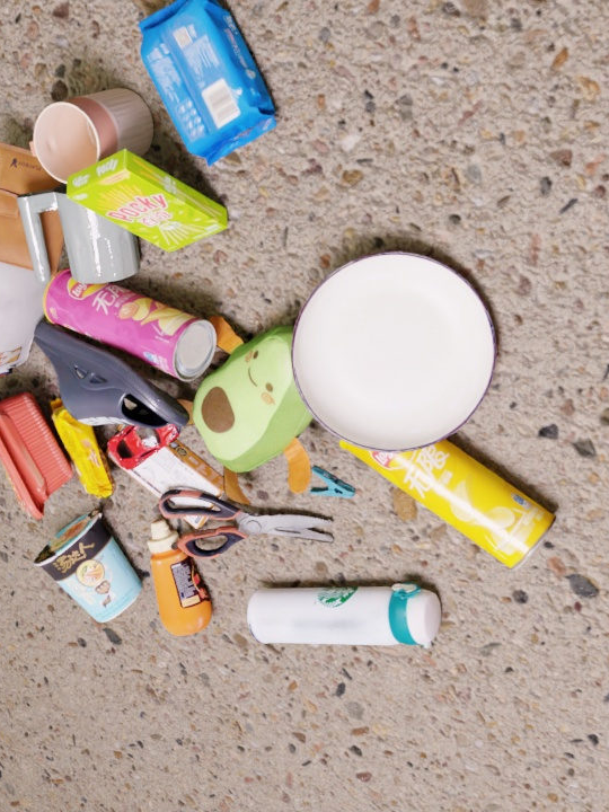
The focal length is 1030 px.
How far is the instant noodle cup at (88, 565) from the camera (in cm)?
137.1
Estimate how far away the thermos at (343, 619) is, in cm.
118.5
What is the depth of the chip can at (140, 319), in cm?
115.7
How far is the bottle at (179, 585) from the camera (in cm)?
131.9
